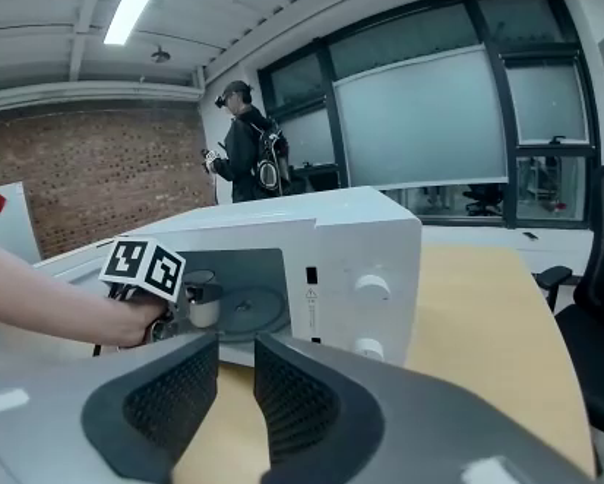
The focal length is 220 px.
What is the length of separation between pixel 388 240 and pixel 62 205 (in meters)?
2.982

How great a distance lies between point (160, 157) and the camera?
2.444 meters

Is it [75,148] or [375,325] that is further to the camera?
[75,148]

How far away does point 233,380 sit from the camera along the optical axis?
32.3 centimetres

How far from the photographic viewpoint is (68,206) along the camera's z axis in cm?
155.5

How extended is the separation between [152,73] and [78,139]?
130.4cm

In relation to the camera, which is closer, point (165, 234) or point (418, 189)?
point (165, 234)

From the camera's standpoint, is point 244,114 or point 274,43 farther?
point 274,43

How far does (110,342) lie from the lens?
178 millimetres

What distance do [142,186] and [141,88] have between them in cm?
126.0

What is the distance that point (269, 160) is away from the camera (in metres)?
1.280

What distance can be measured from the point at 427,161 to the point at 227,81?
2567mm

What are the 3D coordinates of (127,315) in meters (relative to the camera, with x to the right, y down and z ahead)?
(-0.191, 0.088, 0.193)

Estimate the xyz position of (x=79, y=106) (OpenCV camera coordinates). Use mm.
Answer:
(-2434, -1604, 1427)

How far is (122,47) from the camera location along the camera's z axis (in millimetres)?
1272

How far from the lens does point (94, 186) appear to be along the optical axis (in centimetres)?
178.7

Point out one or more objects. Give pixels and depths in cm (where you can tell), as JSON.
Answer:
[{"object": "dark label", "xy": [312, 272], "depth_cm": 25.8}, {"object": "microwave", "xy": [357, 244], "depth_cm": 20.8}, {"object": "white board", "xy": [3, 220]}]

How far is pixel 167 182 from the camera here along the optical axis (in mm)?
2595
